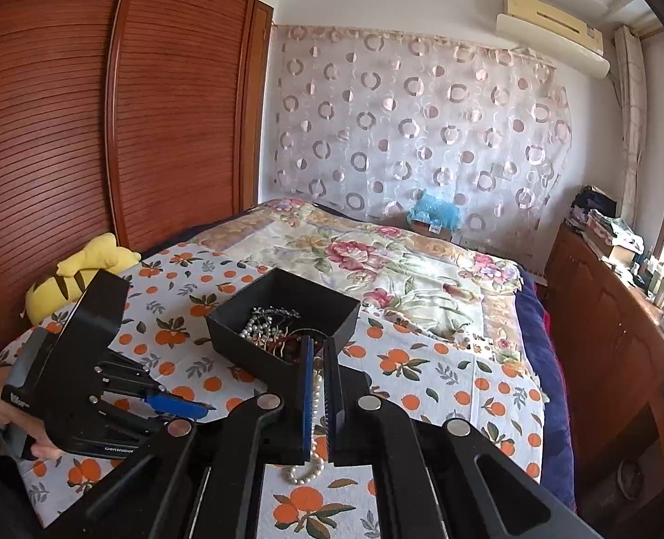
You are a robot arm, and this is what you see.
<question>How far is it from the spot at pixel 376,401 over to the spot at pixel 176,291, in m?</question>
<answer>roughly 0.408 metres</answer>
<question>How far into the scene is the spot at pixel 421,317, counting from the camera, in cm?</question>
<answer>The depth is 86.3 centimetres.</answer>
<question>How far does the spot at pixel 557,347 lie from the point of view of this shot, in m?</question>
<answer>Maybe 1.284 metres.</answer>
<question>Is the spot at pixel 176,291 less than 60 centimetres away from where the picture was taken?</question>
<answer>Yes</answer>
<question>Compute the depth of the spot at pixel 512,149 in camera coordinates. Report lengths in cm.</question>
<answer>Estimated at 154.8 centimetres.</answer>
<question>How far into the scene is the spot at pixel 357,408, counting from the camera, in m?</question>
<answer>I'd estimate 0.077 metres.</answer>
